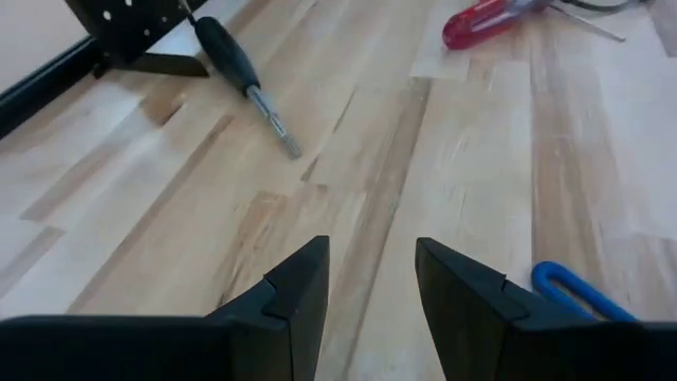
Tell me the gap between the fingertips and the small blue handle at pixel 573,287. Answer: 10.3 cm
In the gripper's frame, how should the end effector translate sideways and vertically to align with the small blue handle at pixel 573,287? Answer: 9.2 cm right, 3.5 cm down
